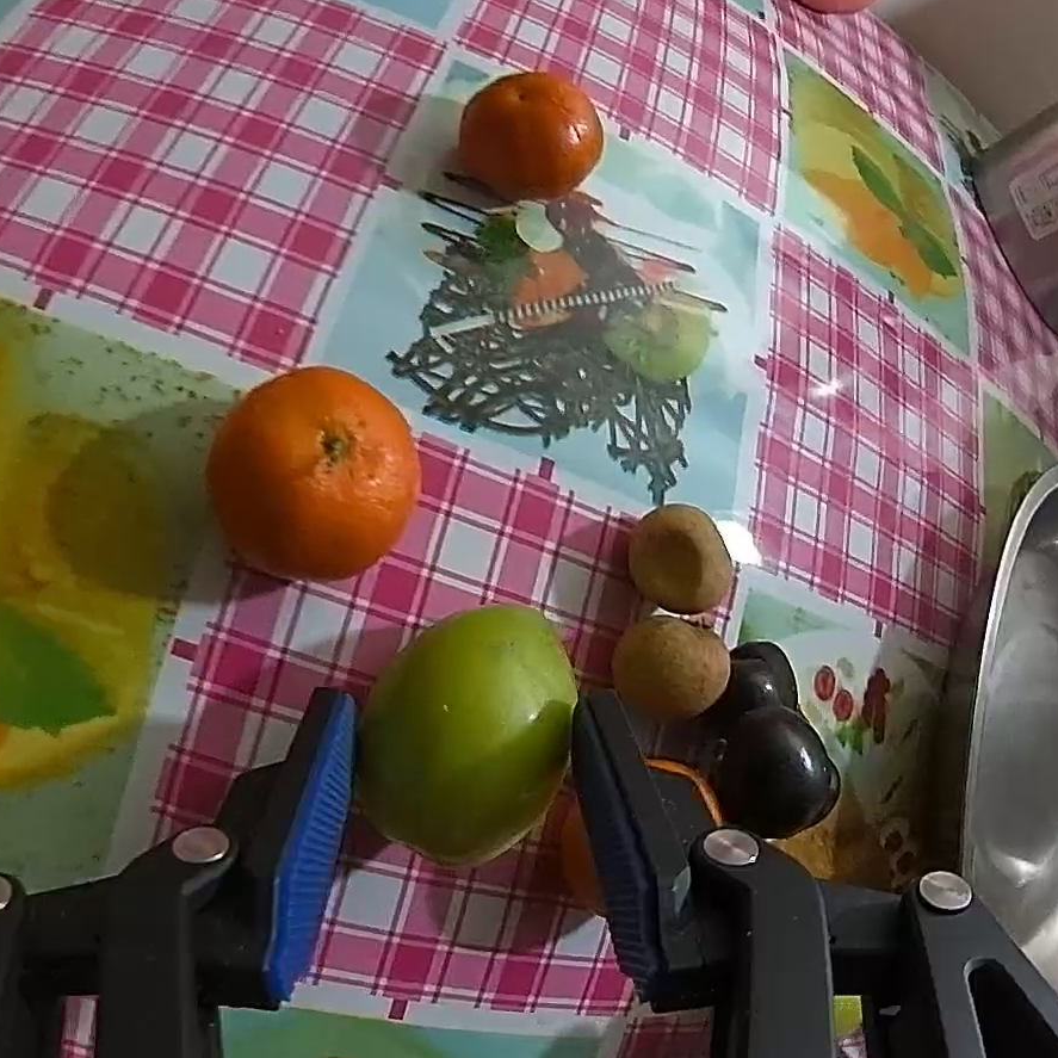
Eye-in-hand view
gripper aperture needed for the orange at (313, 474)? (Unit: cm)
My estimate is 3.8 cm.
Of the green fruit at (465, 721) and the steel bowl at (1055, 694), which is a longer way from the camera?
The more distant is the steel bowl.
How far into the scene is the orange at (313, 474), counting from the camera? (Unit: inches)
The orange at (313, 474) sits about 4.8 in away.
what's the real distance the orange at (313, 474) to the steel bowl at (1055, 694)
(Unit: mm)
Roughly 329 mm in a straight line.
